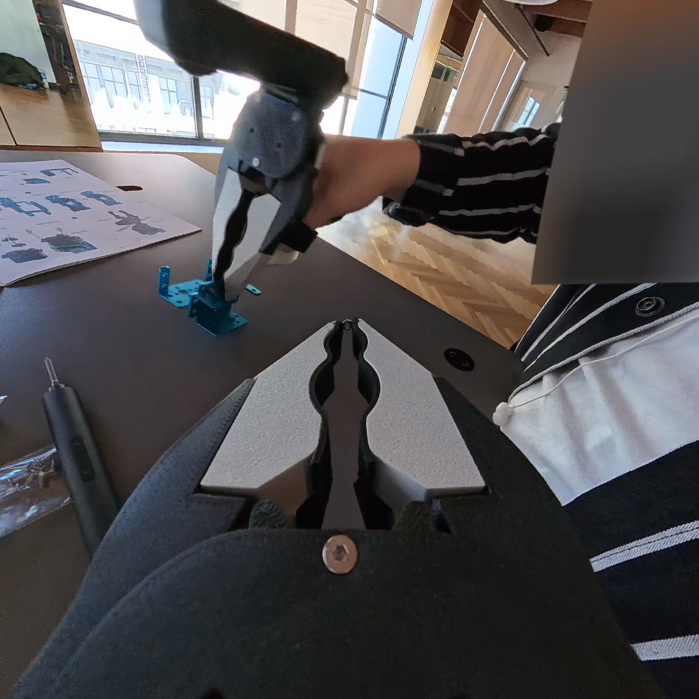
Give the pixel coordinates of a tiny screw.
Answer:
(347,322)

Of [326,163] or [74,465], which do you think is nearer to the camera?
[74,465]

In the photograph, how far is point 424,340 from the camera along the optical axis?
336mm

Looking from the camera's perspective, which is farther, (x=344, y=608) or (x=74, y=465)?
(x=74, y=465)

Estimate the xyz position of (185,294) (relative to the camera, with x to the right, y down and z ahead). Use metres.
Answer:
(-0.142, -0.048, 0.255)

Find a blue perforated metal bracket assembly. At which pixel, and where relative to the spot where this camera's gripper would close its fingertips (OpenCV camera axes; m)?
(204, 299), offset (-0.120, -0.027, 0.091)

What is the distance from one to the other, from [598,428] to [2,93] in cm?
350.0

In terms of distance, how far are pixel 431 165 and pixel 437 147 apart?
0.018 metres

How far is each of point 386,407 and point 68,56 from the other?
3.387 m

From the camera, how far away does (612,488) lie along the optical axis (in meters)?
0.174

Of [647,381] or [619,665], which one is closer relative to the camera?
[619,665]

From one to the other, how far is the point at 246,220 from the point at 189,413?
161 mm

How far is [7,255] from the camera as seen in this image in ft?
0.896

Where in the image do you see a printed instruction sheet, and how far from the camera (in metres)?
[71,219], 0.344 metres

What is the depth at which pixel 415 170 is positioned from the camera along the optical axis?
285 mm

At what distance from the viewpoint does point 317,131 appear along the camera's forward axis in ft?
0.650

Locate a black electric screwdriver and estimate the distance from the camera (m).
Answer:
(71, 431), 0.167 m

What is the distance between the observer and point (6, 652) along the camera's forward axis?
116mm

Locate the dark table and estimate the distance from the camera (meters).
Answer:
[113,340], 0.236 meters

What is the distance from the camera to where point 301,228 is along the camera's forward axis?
24.2cm

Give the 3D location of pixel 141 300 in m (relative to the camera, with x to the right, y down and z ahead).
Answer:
(-0.195, -0.046, 0.275)

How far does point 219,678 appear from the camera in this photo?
38 millimetres
